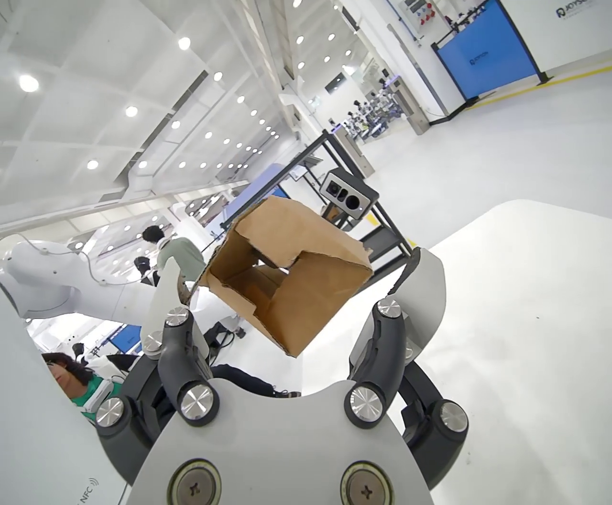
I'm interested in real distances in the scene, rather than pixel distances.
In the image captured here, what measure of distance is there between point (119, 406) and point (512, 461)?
0.339m

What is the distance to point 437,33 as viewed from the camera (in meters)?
2.999

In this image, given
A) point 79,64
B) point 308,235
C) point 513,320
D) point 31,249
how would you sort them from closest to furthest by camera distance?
point 308,235 → point 513,320 → point 31,249 → point 79,64

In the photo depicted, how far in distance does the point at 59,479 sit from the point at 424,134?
5.231 metres

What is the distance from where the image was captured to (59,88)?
8.258ft

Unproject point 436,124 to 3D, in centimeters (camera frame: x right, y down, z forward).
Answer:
(254.1, -221.2, 385.5)

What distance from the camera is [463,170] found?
219.4 cm

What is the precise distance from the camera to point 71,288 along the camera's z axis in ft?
1.361

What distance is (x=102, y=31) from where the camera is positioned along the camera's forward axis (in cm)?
237.2

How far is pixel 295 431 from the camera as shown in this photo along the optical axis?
2.17 inches

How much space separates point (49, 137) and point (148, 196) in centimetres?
255.1

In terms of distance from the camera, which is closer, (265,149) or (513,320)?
(513,320)

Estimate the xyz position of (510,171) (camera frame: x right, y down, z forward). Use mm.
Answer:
(1700, -605, 1648)

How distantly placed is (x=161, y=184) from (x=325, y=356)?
640.6 cm

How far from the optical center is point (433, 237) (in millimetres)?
1775

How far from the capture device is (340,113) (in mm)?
5248

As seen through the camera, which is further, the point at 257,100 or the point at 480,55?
the point at 257,100

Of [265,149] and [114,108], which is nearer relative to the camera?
[114,108]

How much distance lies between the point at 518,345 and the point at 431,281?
1.044 ft

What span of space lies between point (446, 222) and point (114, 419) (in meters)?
2.184

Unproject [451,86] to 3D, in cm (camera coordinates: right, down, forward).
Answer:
(246.3, -251.8, 328.4)

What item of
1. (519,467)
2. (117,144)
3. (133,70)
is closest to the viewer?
(519,467)

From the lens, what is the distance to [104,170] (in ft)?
13.328
